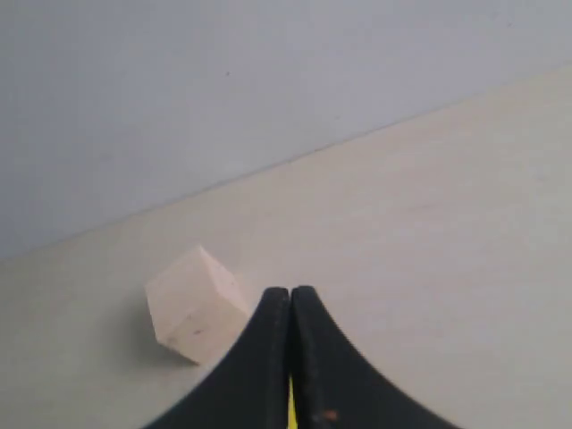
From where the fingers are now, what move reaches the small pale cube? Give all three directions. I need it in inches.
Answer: 3.0 inches to the left; 8.8 inches down; 12.0 inches forward
